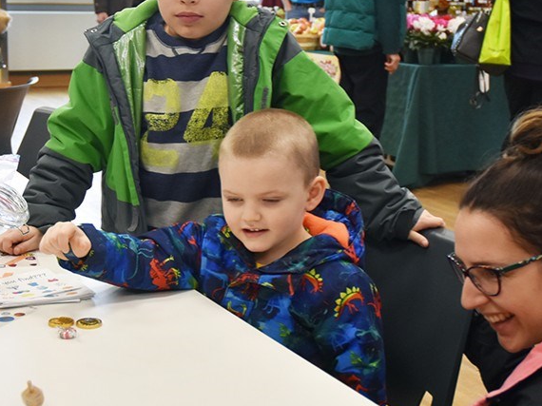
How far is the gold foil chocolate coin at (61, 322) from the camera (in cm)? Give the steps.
Edges: (48, 322), (74, 322)
Real size ≈ 3.8 cm
Apparent size = 74 − 48 = 26 px
Focal length ≈ 870 px
Distance from the camera = focal length × real size / apparent size = 870 × 3.8 / 26 = 127.2 cm
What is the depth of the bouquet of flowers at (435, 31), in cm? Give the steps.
Edges: (407, 17), (465, 20)
Real size ≈ 34.2 cm
Apparent size = √((465 − 407)² + (20 − 17)²) = 58 px
Distance from the camera = focal length × real size / apparent size = 870 × 34.2 / 58 = 513.0 cm
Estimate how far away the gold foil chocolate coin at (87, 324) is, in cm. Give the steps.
Edges: (75, 323), (102, 323)
Real size ≈ 3.8 cm
Apparent size = 102 − 75 = 27 px
Distance from the camera = focal length × real size / apparent size = 870 × 3.8 / 27 = 122.4 cm
